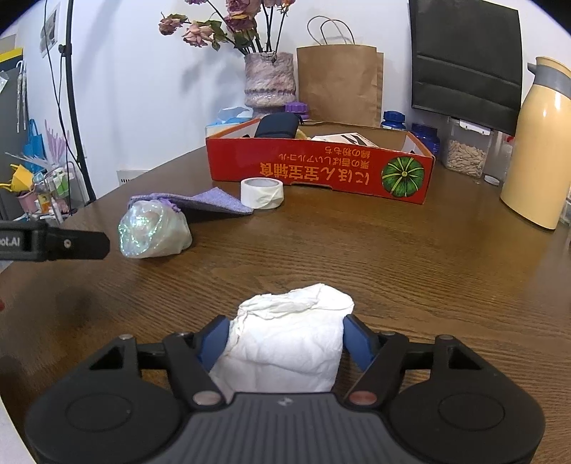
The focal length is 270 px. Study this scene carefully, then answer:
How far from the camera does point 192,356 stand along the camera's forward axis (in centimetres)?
7.4

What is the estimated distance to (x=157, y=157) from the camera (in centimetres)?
96.0

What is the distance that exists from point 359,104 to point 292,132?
0.860 ft

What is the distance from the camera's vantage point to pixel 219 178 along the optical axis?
1.295 ft

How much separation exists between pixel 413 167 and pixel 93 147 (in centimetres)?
153.8

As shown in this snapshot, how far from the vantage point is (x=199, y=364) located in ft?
0.232

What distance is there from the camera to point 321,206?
31.7cm

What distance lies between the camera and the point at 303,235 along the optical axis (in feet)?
0.871

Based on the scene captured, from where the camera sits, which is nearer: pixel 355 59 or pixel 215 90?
pixel 355 59

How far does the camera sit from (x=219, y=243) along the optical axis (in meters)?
0.255

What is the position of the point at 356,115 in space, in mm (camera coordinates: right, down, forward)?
(163, -332, 541)

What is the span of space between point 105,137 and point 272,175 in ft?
3.931

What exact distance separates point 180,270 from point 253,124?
403 millimetres

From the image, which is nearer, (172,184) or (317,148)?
(317,148)

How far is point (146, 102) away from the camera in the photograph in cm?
81.8

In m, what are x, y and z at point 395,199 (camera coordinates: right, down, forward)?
(0.150, -0.080, 0.338)

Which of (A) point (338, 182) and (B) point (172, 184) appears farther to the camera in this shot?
(B) point (172, 184)

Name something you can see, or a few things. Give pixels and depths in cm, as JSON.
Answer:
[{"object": "crumpled white paper towel", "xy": [289, 338], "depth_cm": 12.6}, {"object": "cup", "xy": [153, 230], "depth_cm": 20.4}]
